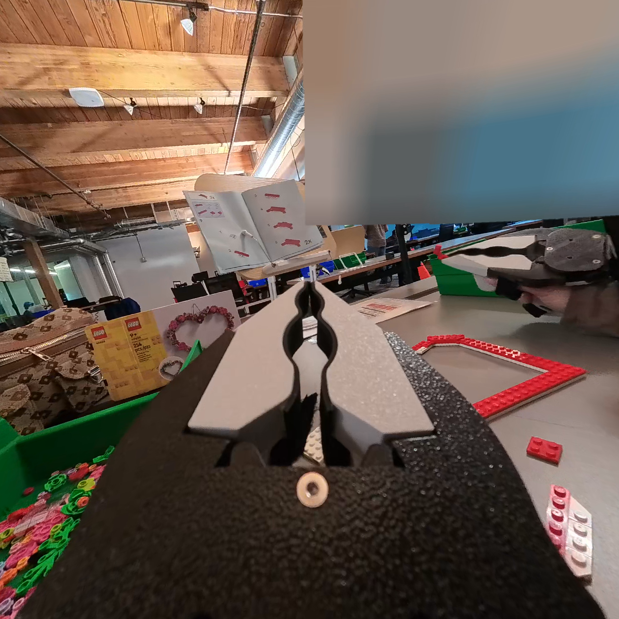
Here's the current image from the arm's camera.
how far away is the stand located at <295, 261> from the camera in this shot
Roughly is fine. 567 millimeters.
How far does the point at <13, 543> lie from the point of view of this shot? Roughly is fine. 200 millimeters.
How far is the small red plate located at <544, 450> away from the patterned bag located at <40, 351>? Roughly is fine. 638 millimeters.
